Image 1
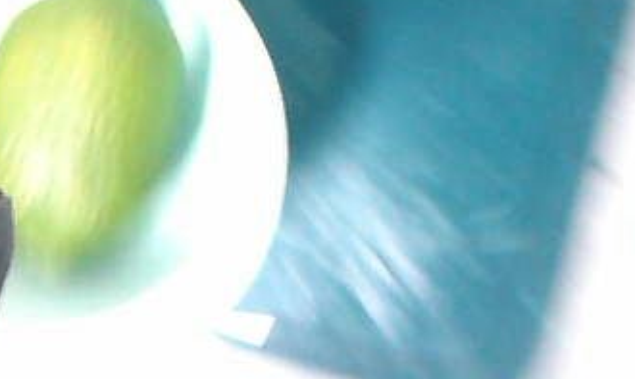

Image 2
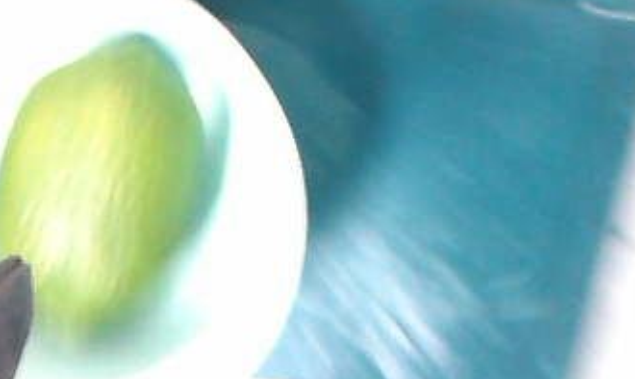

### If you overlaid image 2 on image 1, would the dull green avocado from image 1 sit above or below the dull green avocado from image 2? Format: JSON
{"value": "above"}

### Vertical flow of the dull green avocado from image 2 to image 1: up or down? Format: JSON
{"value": "up"}

